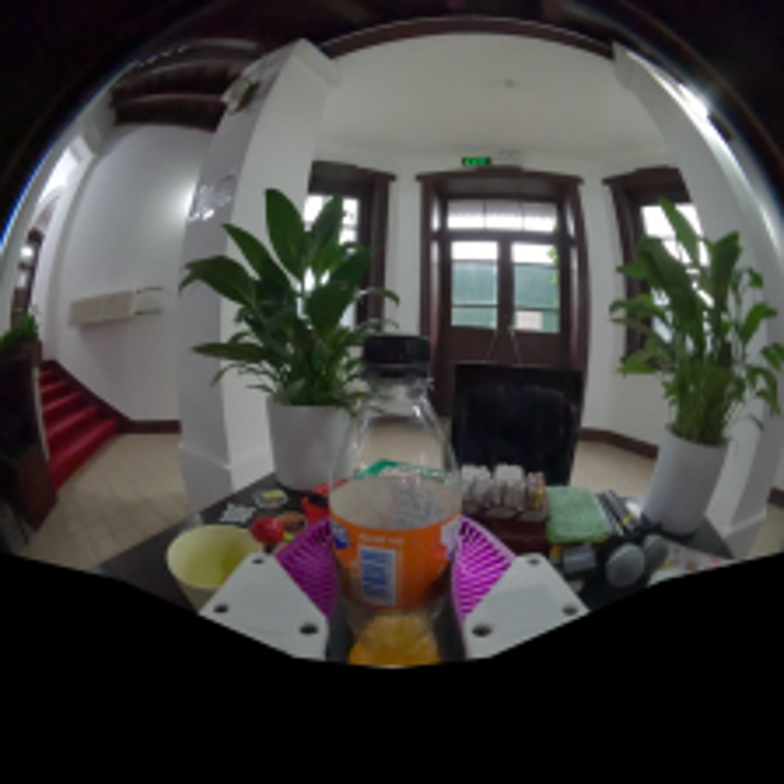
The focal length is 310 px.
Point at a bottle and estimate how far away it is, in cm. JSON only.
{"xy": [397, 498], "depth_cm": 9.4}
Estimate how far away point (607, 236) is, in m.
2.320
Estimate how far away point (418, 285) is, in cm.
330.3
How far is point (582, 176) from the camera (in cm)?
226.6
